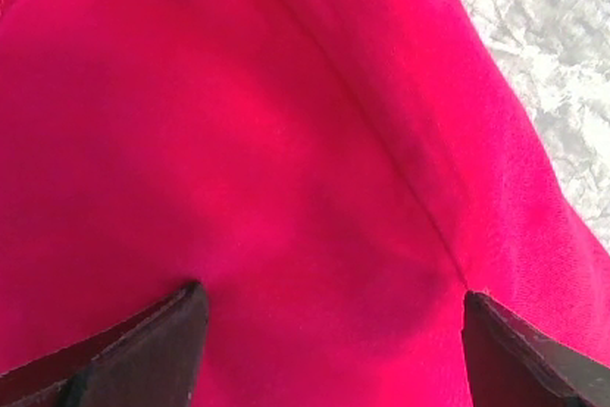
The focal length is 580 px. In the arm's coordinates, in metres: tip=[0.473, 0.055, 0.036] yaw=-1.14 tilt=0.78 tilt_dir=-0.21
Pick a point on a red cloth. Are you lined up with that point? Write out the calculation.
Red cloth: pixel (227, 81)
Where the gripper would land if lowered vertically: (316, 290)
Gap right in the image ≈ -0.022 m
Gap up in the image ≈ 0.055 m
Image right, in the arm's axes = (cos(yaw), sin(yaw)) = (cos(-1.14), sin(-1.14)) = (0.418, -0.909)
Image up, in the arm's axes = (-sin(yaw), cos(yaw)) = (0.909, 0.418)
Move = gap right · image right + gap up · image up = -0.022 · (0.418, -0.909) + 0.055 · (0.909, 0.418) = (0.041, 0.043) m
Goal = tip + move = (0.473, 0.055) + (0.041, 0.043) = (0.514, 0.098) m
Length of the move = √(0.041² + 0.043²) = 0.059 m
Lined up (within 0.02 m)? 0.059 ≥ 0.02, so no
